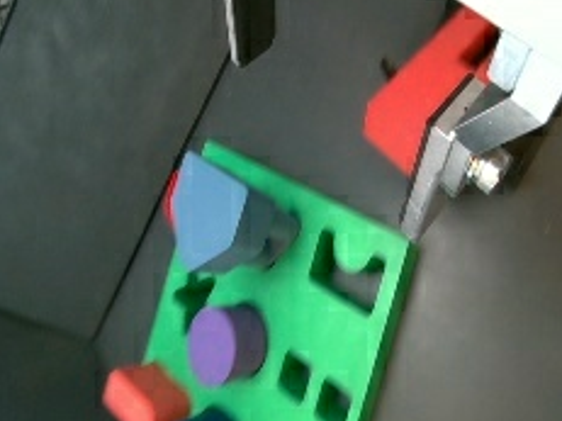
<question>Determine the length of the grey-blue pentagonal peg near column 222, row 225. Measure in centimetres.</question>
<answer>9.9</answer>
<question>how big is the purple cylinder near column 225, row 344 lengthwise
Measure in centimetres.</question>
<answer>6.7</answer>
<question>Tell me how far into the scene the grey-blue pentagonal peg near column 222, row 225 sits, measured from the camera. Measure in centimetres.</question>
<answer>26.4</answer>
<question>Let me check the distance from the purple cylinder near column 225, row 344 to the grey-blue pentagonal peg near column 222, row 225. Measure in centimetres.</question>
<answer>9.0</answer>
